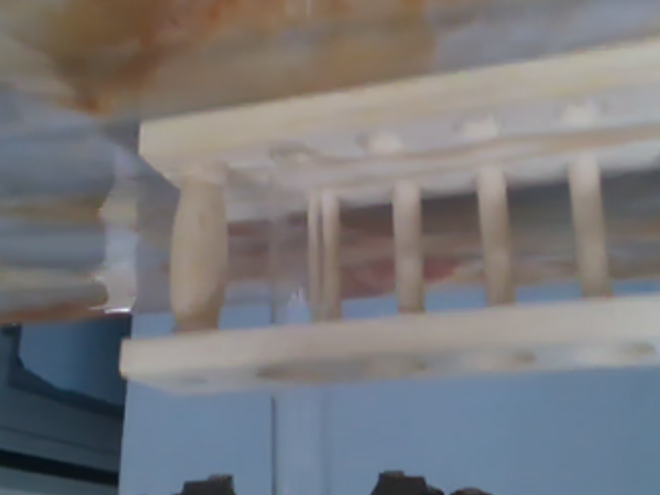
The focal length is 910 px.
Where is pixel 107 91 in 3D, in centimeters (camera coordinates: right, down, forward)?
(-6.8, -4.8, 27.9)

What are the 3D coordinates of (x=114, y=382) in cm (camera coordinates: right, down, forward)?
(-20.0, 12.5, 84.4)

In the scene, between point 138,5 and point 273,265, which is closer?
point 138,5

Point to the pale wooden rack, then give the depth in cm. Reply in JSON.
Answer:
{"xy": [537, 336], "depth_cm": 23.3}

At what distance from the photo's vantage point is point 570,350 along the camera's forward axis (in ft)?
0.784

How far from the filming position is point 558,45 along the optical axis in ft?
0.841

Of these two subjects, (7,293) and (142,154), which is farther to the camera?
(7,293)

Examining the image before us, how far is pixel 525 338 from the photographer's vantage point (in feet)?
0.766

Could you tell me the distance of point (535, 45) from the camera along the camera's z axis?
0.256 m

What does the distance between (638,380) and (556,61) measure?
400 mm

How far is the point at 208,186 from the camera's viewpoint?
0.289 meters

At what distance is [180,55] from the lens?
259 millimetres

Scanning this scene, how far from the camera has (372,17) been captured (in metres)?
0.242

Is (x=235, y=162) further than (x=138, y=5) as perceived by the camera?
Yes

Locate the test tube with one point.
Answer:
(301, 449)

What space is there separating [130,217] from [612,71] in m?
0.206

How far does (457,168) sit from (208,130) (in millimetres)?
82

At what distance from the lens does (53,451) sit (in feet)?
2.458

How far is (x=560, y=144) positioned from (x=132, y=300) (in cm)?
27.7
